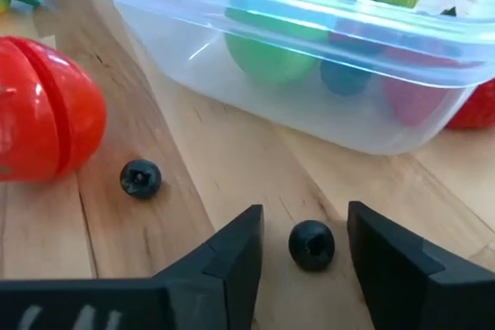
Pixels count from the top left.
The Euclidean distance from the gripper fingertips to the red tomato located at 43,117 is 10 centimetres.
